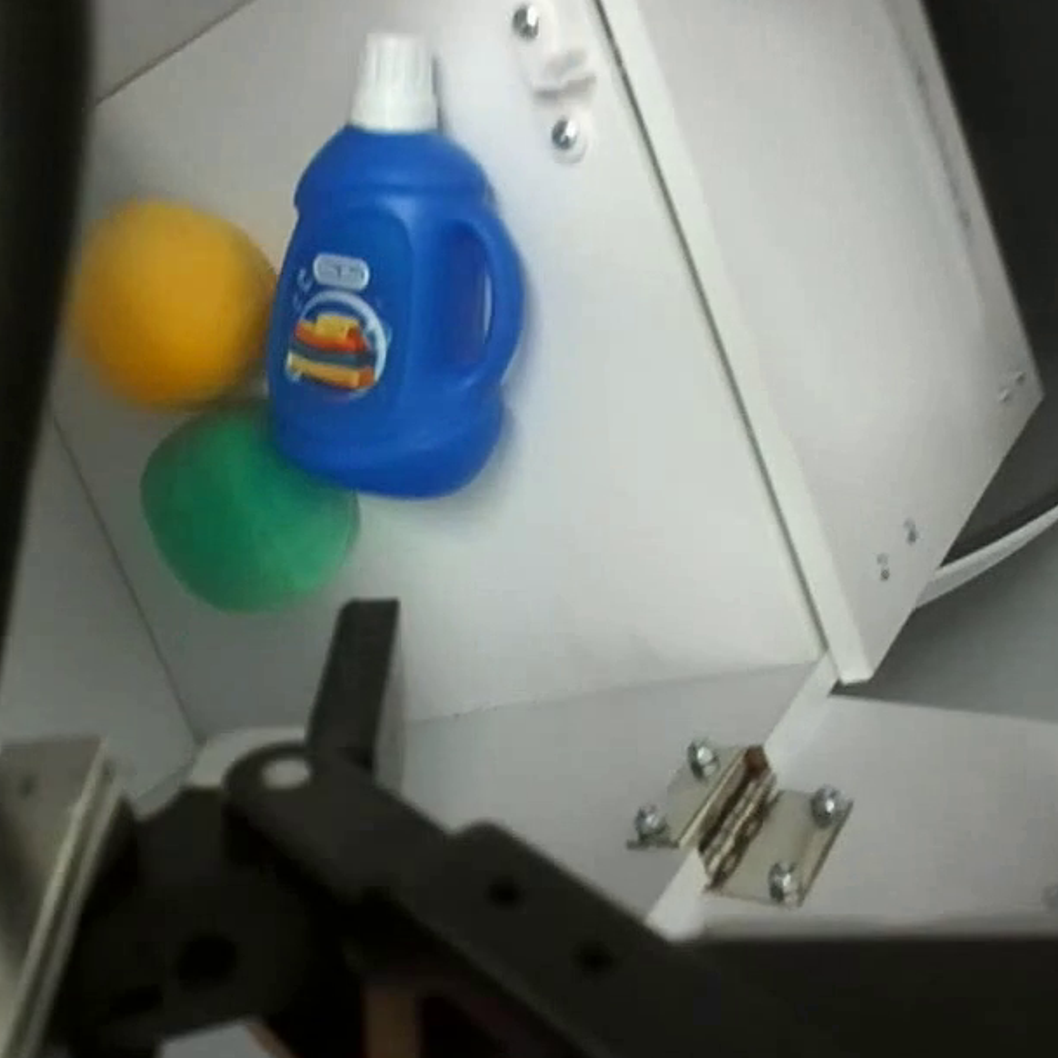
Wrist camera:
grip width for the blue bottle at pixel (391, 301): 2.7in
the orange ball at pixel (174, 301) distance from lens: 14.7in
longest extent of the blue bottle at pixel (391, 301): 4.2in
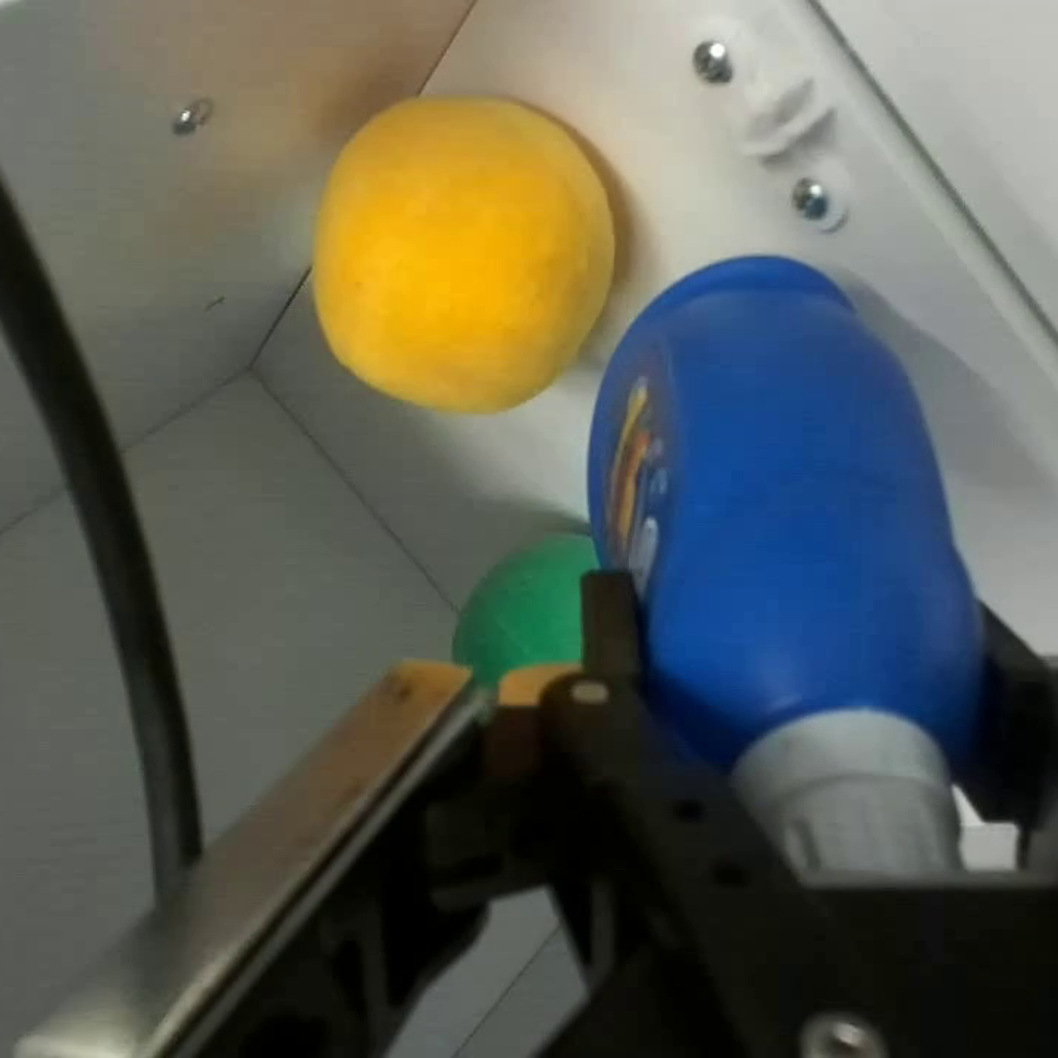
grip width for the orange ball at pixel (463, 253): 2.6in
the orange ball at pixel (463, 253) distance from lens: 8.6in
